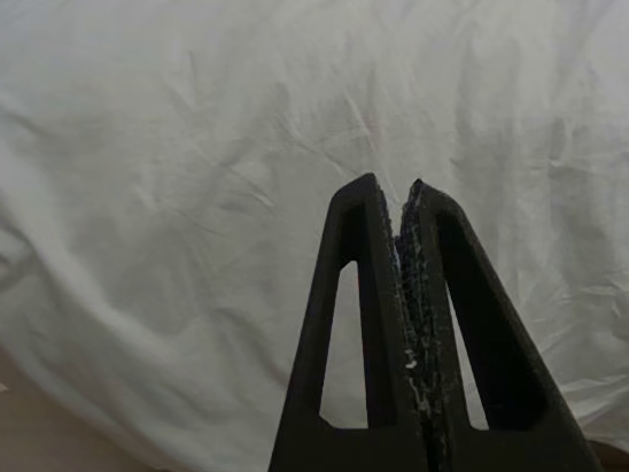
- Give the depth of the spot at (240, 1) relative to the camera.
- The spot at (240, 1) has a depth from the camera of 0.622 m.
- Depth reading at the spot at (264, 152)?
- The estimated depth of the spot at (264, 152) from the camera is 0.594 m.
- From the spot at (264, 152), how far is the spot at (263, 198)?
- The vector from the spot at (264, 152) to the spot at (263, 198) has a length of 0.037 m.
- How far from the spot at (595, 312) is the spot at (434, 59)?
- Going straight from the spot at (434, 59) to the spot at (595, 312) covers 0.234 m.
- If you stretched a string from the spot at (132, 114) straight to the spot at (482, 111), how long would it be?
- Straight-line distance, the spot at (132, 114) to the spot at (482, 111): 0.278 m.
